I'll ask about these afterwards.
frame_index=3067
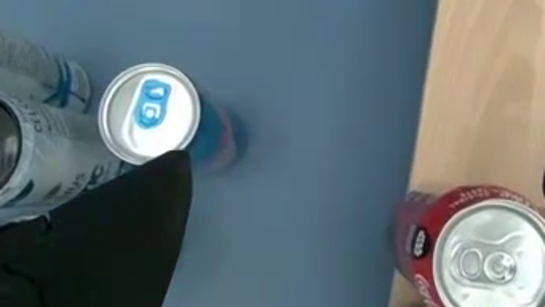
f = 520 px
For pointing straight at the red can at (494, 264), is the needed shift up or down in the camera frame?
The answer is down.
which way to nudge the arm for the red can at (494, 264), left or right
My answer: right.
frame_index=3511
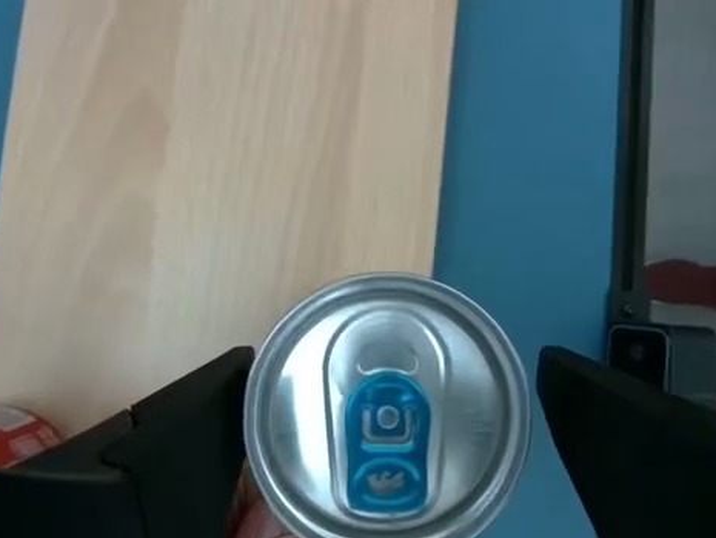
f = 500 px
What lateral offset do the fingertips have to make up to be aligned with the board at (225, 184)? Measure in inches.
Best guess: 2.6 inches left.
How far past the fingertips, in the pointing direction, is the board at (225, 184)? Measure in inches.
It's 4.9 inches.
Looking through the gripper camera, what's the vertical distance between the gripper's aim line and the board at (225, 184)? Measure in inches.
Estimate: 0.8 inches up.
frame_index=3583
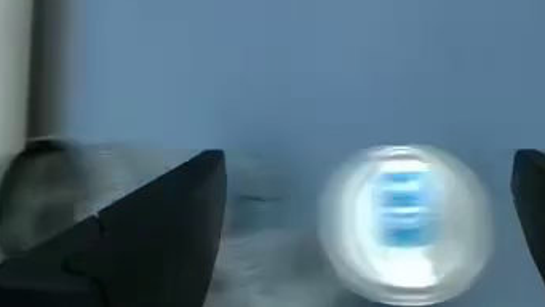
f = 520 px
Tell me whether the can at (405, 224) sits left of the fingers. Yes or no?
No.
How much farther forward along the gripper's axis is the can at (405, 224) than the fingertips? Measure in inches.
It's 1.8 inches.
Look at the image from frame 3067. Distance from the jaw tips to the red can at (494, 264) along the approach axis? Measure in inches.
The red can at (494, 264): 3.0 inches.
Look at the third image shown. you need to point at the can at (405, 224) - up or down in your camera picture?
It has to go down to point at the can at (405, 224).
